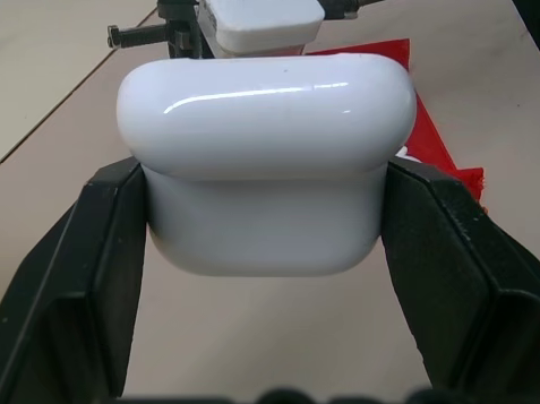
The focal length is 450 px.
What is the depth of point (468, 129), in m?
0.252
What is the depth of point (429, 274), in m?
0.072
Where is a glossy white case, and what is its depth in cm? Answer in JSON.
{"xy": [264, 153], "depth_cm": 7.7}
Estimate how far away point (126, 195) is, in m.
0.082
